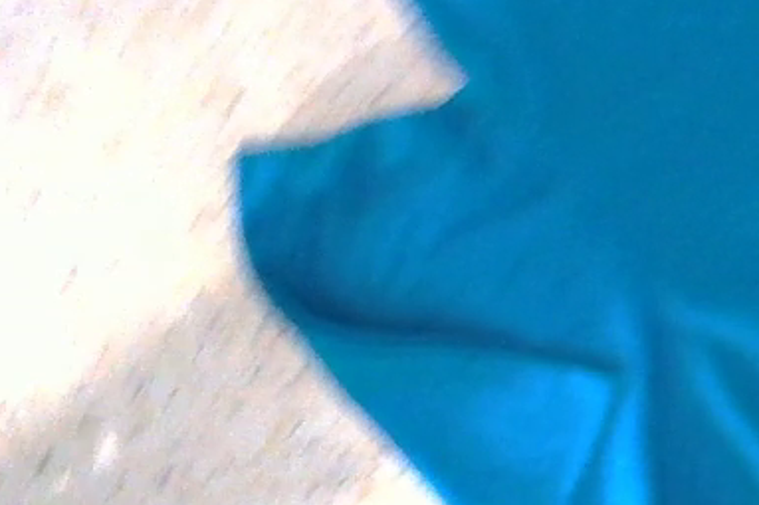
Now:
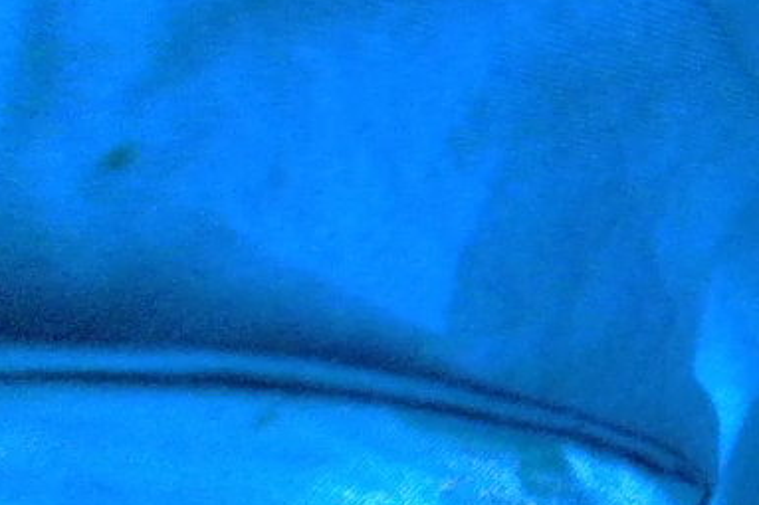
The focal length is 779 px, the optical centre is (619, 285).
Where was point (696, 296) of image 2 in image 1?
[612, 301]
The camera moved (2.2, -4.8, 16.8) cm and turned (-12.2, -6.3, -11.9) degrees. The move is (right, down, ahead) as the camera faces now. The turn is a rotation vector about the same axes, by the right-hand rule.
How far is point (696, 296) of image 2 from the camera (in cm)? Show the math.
In image 1: (612, 301)
Lens distortion: small
Corrected for the turn = (612, 301) rotated by (12.2, 6.3, 11.9) degrees = (713, 141)
Disparity in y = 141 - 296 = -155 px
Pixels from centre = 141 - 285 = -144 px
Depth = (focal length * move down - pixels from centre * move ahead) / disparity = (779 * (-4.8) - (-144) * 16.8) / (-155) = (-3739.2 - (-2419.2)) / (-155) = -1320 / (-155) = 8.5 cm
